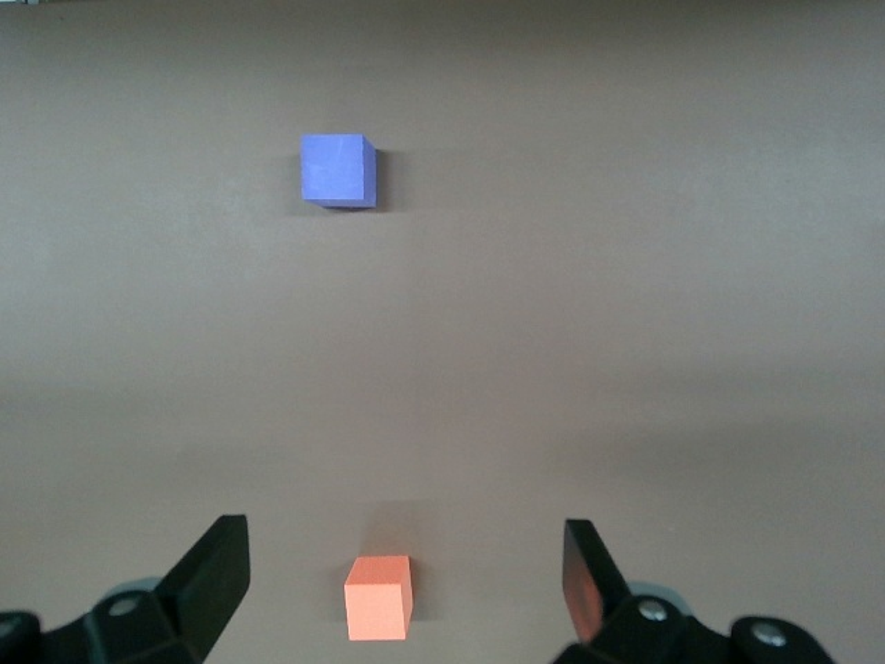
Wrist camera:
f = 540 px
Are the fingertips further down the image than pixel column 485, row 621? nope
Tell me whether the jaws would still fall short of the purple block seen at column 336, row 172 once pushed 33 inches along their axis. nope
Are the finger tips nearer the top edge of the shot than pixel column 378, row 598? yep
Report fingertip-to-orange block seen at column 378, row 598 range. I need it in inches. 17.6 inches
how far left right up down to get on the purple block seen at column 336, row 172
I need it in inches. left 3.5 inches, up 6.7 inches
